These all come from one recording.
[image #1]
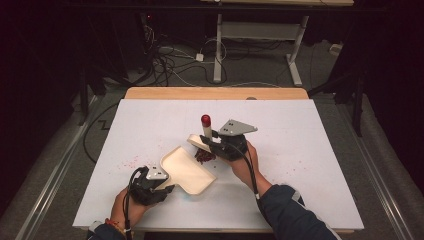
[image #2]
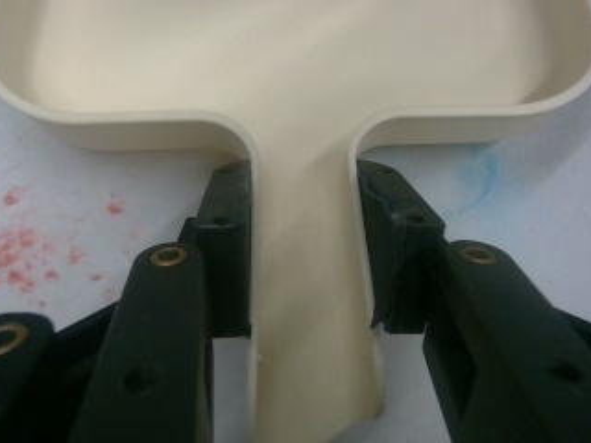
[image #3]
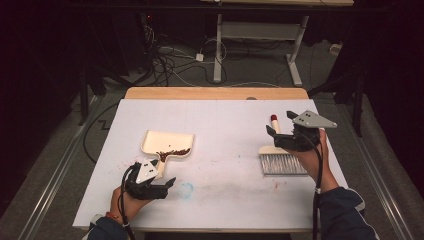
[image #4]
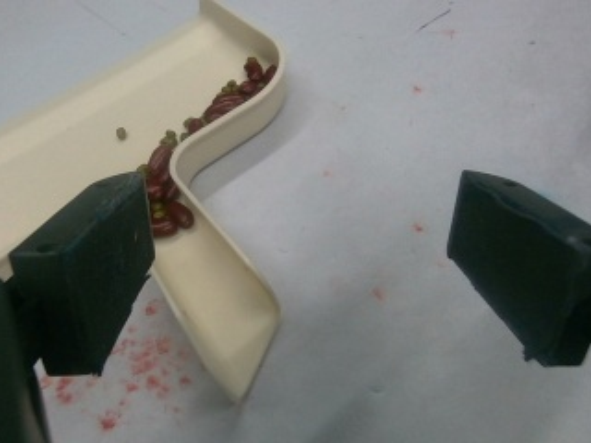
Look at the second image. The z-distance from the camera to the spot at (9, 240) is 11.7 cm.
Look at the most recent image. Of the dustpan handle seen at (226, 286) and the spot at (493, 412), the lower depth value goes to the spot at (493, 412).
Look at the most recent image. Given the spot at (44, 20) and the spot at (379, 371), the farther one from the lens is the spot at (44, 20).
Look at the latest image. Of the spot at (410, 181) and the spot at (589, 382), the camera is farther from the spot at (410, 181).
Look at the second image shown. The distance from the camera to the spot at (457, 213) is 12.4 cm.
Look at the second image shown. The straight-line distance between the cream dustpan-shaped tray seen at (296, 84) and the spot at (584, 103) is 9.7 cm.
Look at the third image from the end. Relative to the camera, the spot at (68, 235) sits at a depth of 11.8 cm.
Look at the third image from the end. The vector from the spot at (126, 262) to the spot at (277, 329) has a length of 5.0 cm.
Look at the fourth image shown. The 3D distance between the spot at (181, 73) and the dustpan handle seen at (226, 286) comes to 12.6 cm.
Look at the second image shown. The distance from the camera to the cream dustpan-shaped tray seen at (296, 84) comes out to 12.5 cm.
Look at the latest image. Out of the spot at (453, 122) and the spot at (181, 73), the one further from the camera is the spot at (181, 73).
